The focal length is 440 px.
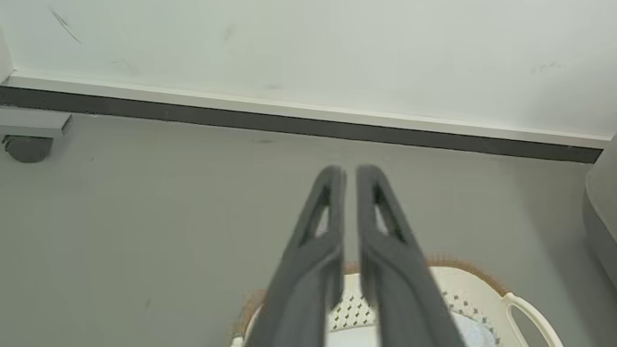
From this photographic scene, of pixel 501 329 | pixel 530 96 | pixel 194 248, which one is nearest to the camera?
pixel 501 329

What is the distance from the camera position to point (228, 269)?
24.71 inches

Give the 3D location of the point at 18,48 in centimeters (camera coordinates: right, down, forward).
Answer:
(-48.9, -21.1, 74.6)

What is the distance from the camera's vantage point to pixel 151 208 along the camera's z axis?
68.9 cm

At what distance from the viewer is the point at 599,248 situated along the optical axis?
2.118 ft

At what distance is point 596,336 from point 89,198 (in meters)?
0.78

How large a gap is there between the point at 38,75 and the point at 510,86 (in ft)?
2.79

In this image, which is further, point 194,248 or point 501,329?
point 194,248

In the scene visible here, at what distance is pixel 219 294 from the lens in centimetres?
59.8

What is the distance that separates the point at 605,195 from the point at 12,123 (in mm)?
902

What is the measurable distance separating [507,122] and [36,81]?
0.88m

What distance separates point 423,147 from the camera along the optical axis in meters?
0.88

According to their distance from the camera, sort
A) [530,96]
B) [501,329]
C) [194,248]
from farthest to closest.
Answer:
1. [530,96]
2. [194,248]
3. [501,329]

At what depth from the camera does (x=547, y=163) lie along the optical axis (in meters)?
0.89

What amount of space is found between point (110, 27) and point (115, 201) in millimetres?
285

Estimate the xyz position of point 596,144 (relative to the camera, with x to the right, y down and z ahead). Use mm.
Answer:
(603, -60, 862)

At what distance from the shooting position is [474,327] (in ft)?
1.64

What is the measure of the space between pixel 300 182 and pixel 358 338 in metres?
0.31

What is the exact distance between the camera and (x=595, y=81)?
2.540ft

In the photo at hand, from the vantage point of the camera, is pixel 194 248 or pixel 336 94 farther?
pixel 336 94

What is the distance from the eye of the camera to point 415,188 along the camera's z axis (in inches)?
31.09

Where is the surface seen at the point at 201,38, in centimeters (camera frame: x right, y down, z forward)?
(-17.9, -22.6, 73.2)

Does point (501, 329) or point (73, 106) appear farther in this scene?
point (73, 106)
